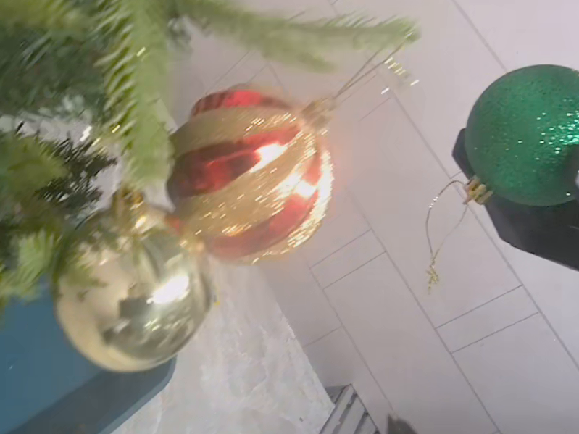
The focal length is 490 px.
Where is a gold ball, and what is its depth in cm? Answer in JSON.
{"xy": [132, 296], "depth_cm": 15.9}
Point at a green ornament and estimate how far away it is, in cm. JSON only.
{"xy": [543, 109], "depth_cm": 19.2}
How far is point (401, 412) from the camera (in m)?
0.745
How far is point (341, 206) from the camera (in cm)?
74.9
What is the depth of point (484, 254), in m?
0.671
